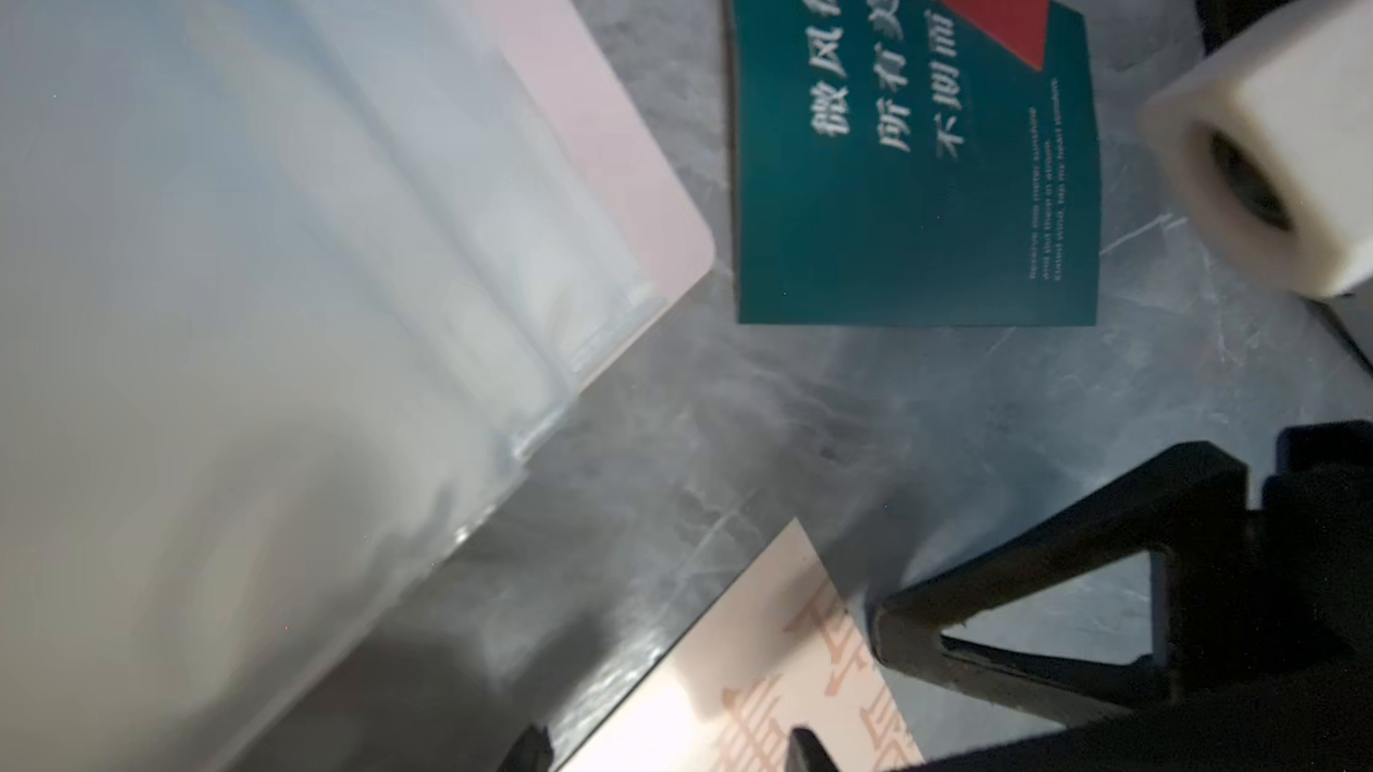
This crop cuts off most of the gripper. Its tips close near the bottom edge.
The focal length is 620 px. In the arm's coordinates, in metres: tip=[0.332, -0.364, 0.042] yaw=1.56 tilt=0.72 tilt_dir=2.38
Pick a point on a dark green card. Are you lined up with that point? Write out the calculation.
Dark green card: pixel (915, 200)
Going straight down, the gripper lands at: (606, 705)
Gap right in the picture: about 0.082 m
Gap up in the picture: about 0.102 m
Picture right, in the arm's axes = (cos(yaw), sin(yaw)) = (cos(1.56), sin(1.56)) = (0.011, 1.000)
Picture up, in the arm's axes = (-sin(yaw), cos(yaw)) = (-1.000, 0.011)
Move = gap right * picture right + gap up * picture up = 0.082 * (0.011, 1.000) + 0.102 * (-1.000, 0.011) = (-0.101, 0.083) m
New position = tip + move = (0.332, -0.364) + (-0.101, 0.083) = (0.231, -0.281) m
Length of the move = sqrt((-0.101)^2 + 0.083^2) = 0.131 m
Lined up (within 0.02 m)? 0.131 >= 0.02, so no
